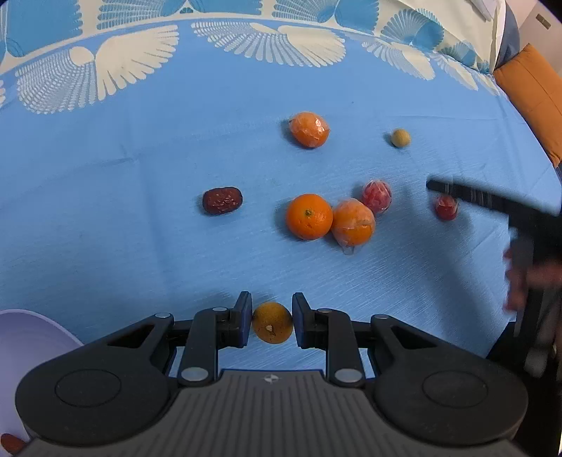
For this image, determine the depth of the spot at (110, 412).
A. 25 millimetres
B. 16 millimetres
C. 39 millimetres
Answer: C
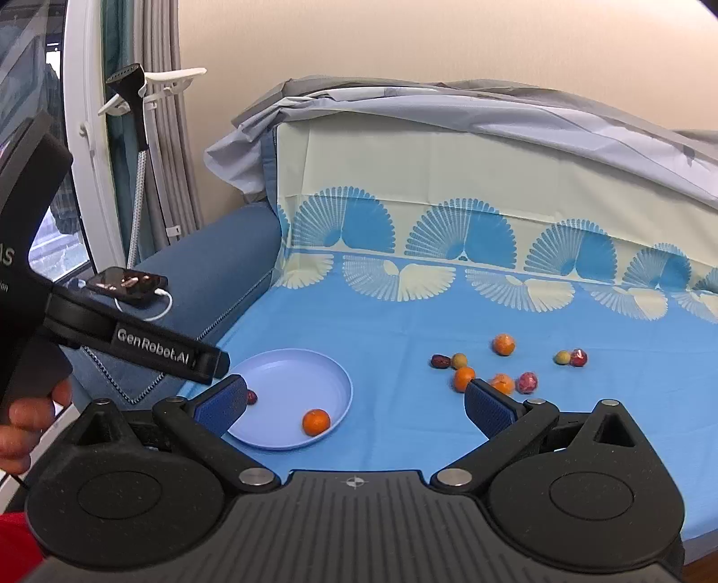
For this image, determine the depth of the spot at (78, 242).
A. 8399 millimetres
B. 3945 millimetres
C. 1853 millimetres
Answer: C
